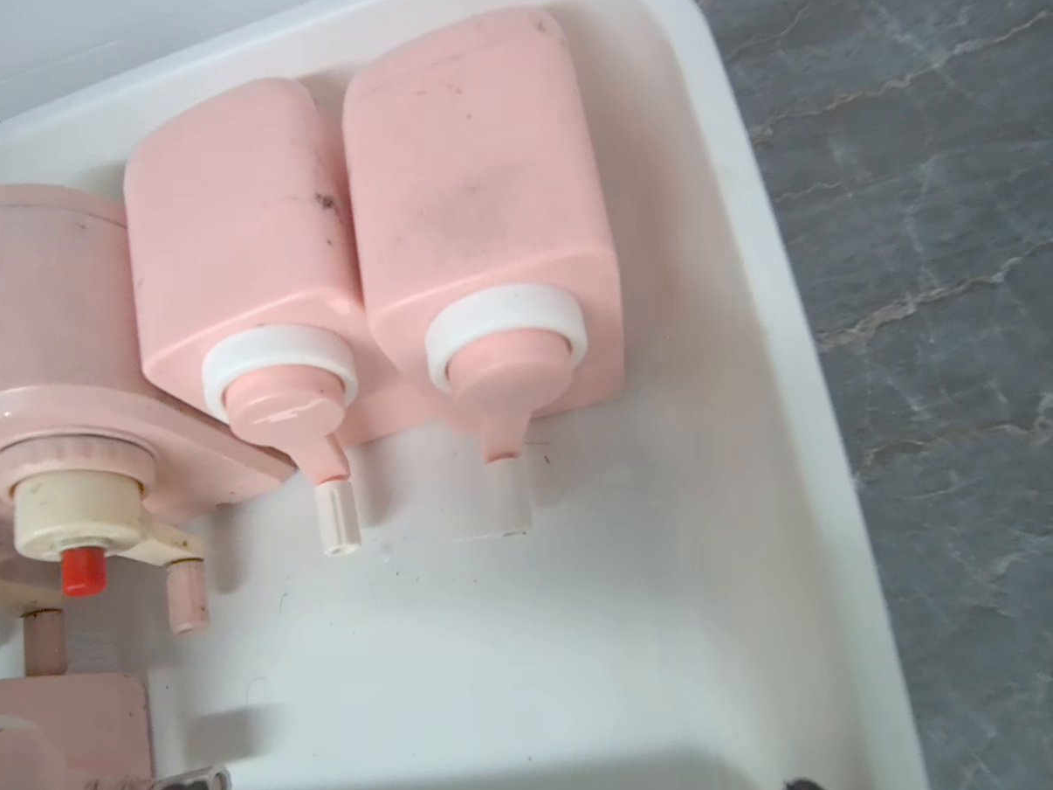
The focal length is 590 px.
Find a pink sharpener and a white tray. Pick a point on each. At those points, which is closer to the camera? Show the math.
Pink sharpener: at (487, 259), depth ≈ 11.3 cm
White tray: at (522, 726), depth ≈ 16.7 cm
Comparison: 11.3 < 16.7
Closer: pink sharpener
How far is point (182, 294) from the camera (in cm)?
13.0
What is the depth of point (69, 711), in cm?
16.3
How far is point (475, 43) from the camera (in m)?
0.125
